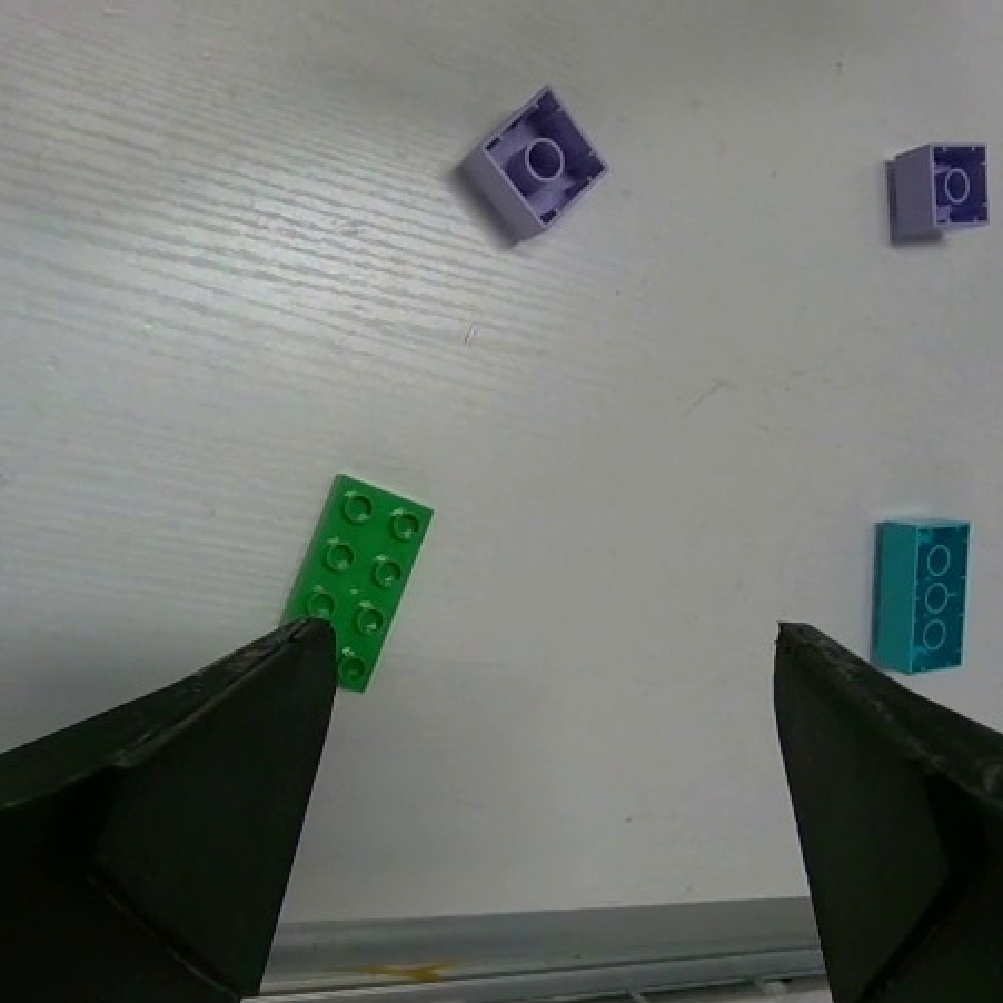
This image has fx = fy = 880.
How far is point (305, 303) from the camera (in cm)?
26.6
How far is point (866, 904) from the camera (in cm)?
10.0
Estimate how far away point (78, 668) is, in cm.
25.1
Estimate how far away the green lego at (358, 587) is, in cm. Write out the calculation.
Real size: about 3.4 cm
Edges: (300, 565), (400, 603)
Size in the image = sqrt((400 - 300)^2 + (603 - 565)^2) = 107 px
Depth = focal length * real size / size in the image = 880 * 3.4 / 107 = 28.0 cm
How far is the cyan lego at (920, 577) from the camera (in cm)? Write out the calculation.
Real size: about 6.4 cm
Edges: (917, 673), (922, 524)
Size in the image = sqrt((922 - 917)^2 + (673 - 524)^2) = 149 px
Depth = focal length * real size / size in the image = 880 * 6.4 / 149 = 37.8 cm
